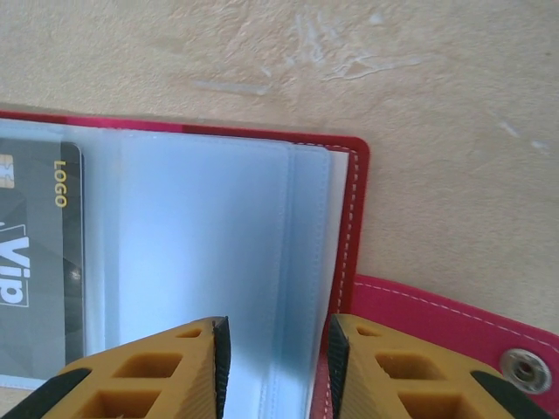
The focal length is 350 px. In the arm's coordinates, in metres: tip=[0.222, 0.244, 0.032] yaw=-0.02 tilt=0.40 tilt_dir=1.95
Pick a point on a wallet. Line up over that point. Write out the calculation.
Wallet: at (162, 224)
Going straight down, the gripper lands at: (287, 310)
Gap right in the image ~ -0.041 m
Gap up in the image ~ 0.026 m
Image right, in the arm's axes = (cos(yaw), sin(yaw)) = (cos(-0.02), sin(-0.02)) = (1.000, -0.020)
Image up, in the arm's axes = (-sin(yaw), cos(yaw)) = (0.020, 1.000)
Move = gap right * image right + gap up * image up = -0.041 * (1.000, -0.020) + 0.026 * (0.020, 1.000) = (-0.040, 0.027) m
Target = tip + move = (0.222, 0.244) + (-0.040, 0.027) = (0.182, 0.271) m
Length of the move = sqrt((-0.040)**2 + 0.027**2) = 0.048 m
Lined up to begin with (within 0.02 m)? 0.048 >= 0.02, so no
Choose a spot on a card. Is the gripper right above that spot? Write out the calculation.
Card: at (41, 217)
Going straight down, the gripper lands at: (287, 310)
Gap right in the image ~ -0.082 m
Gap up in the image ~ 0.028 m
Image right, in the arm's axes = (cos(yaw), sin(yaw)) = (cos(-0.02), sin(-0.02)) = (1.000, -0.020)
Image up, in the arm's axes = (-sin(yaw), cos(yaw)) = (0.020, 1.000)
Move = gap right * image right + gap up * image up = -0.082 * (1.000, -0.020) + 0.028 * (0.020, 1.000) = (-0.081, 0.030) m
Target = tip + move = (0.222, 0.244) + (-0.081, 0.030) = (0.141, 0.274) m
Length of the move = sqrt((-0.081)**2 + 0.030**2) = 0.086 m
Lined up (within 0.02 m)? 0.086 >= 0.02, so no
